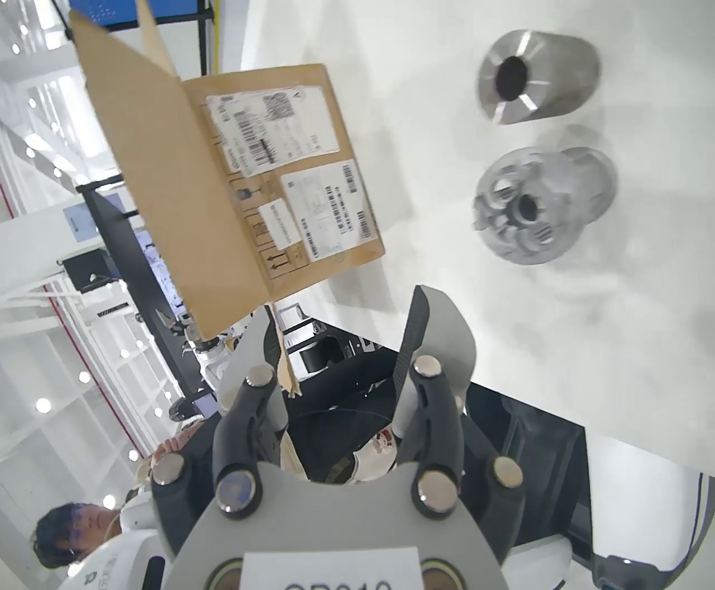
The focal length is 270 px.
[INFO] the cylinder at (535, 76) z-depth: 11 centimeters
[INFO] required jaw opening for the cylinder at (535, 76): 4 centimeters
